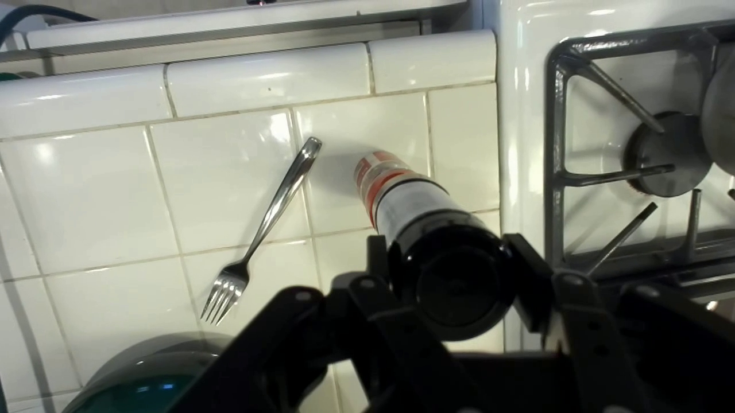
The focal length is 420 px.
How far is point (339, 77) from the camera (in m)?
0.33
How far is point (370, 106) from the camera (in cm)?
34.3
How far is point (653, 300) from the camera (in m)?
0.11
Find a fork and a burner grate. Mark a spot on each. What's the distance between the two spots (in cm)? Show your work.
Fork: at (269, 222), depth ~ 35.1 cm
Burner grate: at (557, 143), depth ~ 37.2 cm
Offset across the image ~ 25.9 cm
Depth offset = 37.2 - 35.1 = 2.1 cm
Total distance = sqrt(offset across the image**2 + depth offset**2) = sqrt(25.9**2 + 2.1**2) = 26.0 cm
